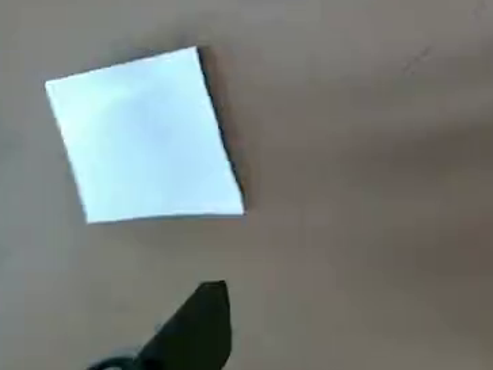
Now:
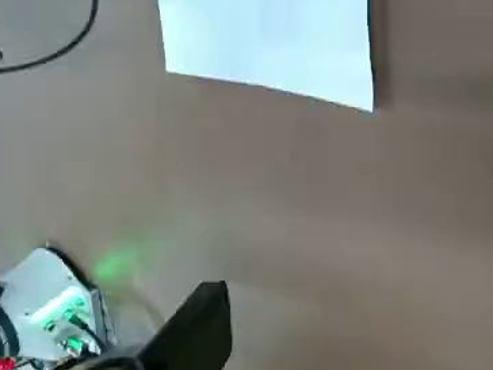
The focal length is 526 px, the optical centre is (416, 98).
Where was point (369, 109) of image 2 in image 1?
[240, 213]
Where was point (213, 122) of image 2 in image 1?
[130, 258]
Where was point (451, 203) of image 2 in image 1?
[320, 275]
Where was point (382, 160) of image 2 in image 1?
[262, 253]
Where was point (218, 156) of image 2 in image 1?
[140, 287]
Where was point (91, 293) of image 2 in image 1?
out of view
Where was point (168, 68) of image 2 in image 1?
[88, 221]
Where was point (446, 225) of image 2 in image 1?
[322, 295]
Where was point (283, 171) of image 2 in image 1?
[192, 285]
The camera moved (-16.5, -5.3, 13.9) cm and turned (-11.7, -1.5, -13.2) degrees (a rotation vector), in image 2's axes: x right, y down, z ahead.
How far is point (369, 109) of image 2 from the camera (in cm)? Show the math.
Match in image 1: (240, 213)
Lens distortion: small
Without the rotation = (240, 213) rotated by (11.7, 1.5, 13.2) degrees = (249, 64)
Disparity in x = 249 - 369 = -120 px
Pixels from centre = 249 - 416 = -167 px
Depth = (focal length × move right - pixels from centre × move ahead) / disparity = (526 × (-16.5) - (-167) × 13.9) / (-120) = (-8679 - (-2321.3)) / (-120) = -6357.7 / (-120) = 53.0 cm
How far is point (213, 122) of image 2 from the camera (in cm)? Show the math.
Match in image 1: (130, 258)
Lens distortion: small
Without the rotation = (130, 258) rotated by (11.7, 1.5, 13.2) degrees = (139, 81)
Disparity in x = 139 - 213 = -74 px
Pixels from centre = 139 - 416 = -277 px
Depth = (focal length × move right - pixels from centre × move ahead) / disparity = (526 × (-16.5) - (-277) × 13.9) / (-74) = (-8679 - (-3850.3)) / (-74) = -4828.7 / (-74) = 65.3 cm
